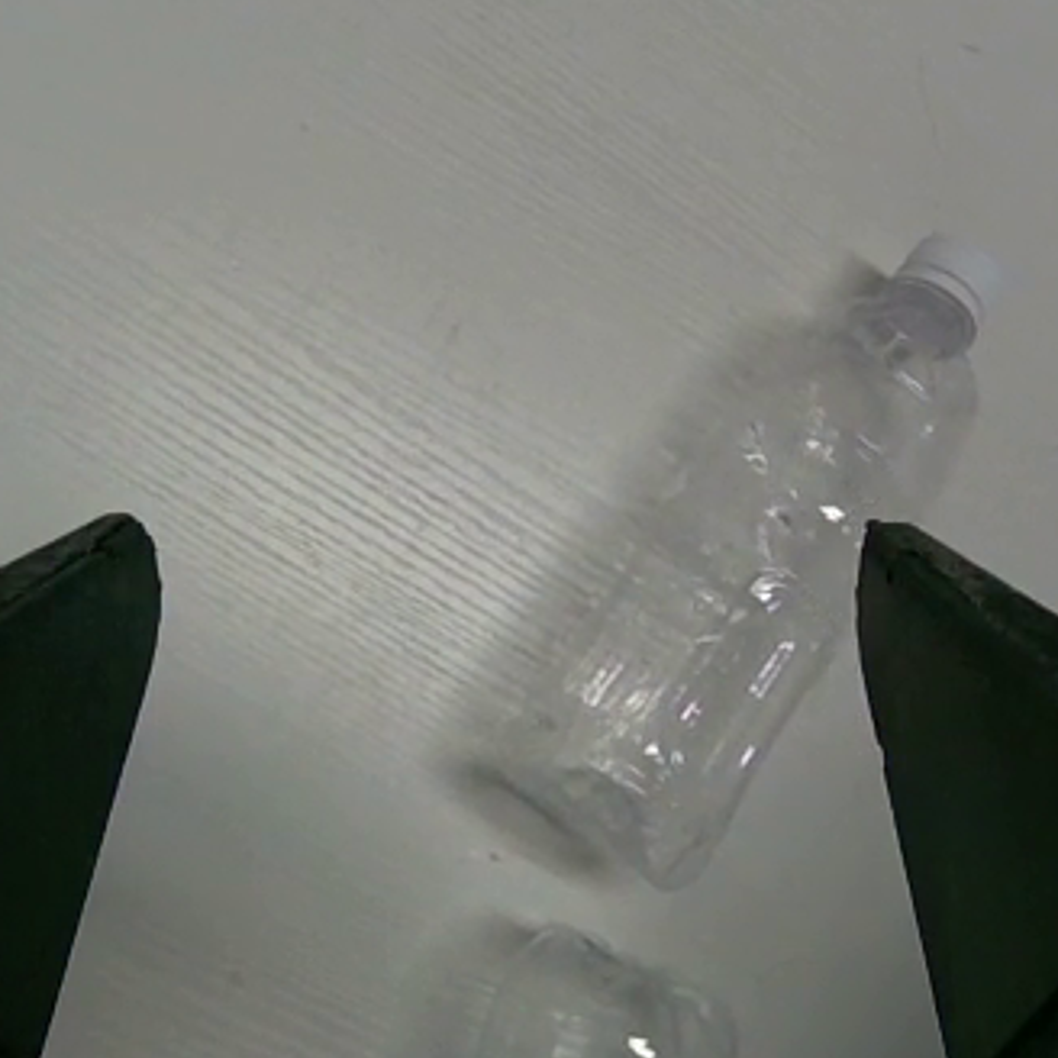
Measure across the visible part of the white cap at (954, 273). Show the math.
Actual size ≈ 2.8 cm
Opposite edges: (916, 246), (992, 300)
Size in pixels = √((992 − 916)² + (300 − 246)²) = 93 px
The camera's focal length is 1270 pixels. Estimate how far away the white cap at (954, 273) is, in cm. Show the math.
Depth = focal length × actual size ÷ size in pixels = 1270 × 2.8 ÷ 93 = 38.2 cm
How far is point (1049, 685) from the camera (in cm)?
9.2
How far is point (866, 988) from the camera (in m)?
0.38
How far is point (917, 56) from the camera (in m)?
0.44
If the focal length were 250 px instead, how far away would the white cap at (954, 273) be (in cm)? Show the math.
Depth = focal length × actual size ÷ size in pixels = 250 × 2.8 ÷ 93 = 7.5 cm
